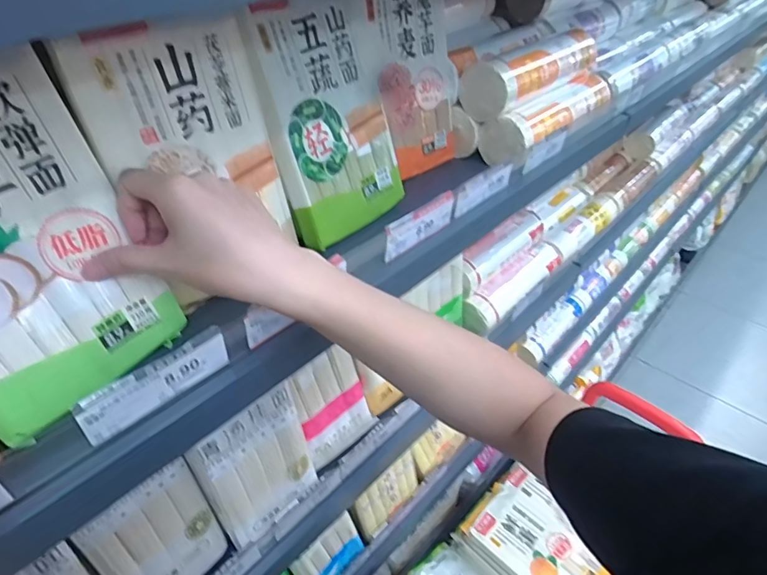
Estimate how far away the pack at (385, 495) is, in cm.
86.0
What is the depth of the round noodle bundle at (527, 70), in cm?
66.4
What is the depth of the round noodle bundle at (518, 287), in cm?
87.4
